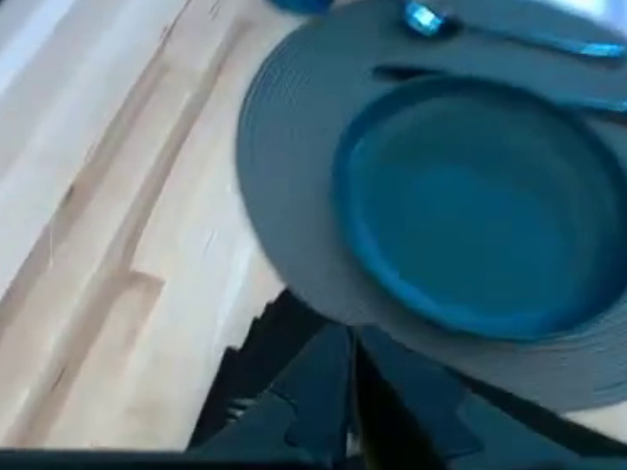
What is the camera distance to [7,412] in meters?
0.29

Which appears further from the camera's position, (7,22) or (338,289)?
(7,22)

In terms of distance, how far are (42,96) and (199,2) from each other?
0.530 feet

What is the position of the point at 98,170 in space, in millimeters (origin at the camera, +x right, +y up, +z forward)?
(-152, 45, 382)

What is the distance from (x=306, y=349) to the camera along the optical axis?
8.9cm

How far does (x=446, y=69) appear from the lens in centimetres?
45.7

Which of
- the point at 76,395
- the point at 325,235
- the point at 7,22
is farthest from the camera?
the point at 7,22

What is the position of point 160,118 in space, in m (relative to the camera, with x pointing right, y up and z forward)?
(-0.115, 0.088, 0.410)

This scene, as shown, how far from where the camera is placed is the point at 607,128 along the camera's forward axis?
17.06 inches

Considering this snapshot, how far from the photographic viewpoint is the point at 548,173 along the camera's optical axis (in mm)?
394

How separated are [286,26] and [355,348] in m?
0.44

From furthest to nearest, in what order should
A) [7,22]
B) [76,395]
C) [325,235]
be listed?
[7,22] → [325,235] → [76,395]

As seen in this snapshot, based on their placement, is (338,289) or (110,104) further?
(110,104)

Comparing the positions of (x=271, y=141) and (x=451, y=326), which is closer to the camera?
(x=451, y=326)

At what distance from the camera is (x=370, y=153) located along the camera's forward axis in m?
0.39

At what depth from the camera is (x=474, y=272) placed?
352mm

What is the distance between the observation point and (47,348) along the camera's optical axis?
1.019 feet

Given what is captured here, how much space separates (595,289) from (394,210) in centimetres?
13.5

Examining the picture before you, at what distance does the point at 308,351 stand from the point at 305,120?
13.66 inches

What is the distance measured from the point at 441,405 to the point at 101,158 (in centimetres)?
36.7

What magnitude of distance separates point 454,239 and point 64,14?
0.38 metres

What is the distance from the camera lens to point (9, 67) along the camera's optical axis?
429mm

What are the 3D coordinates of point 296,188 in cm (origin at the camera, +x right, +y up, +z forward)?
(-1.2, 3.2, 38.3)
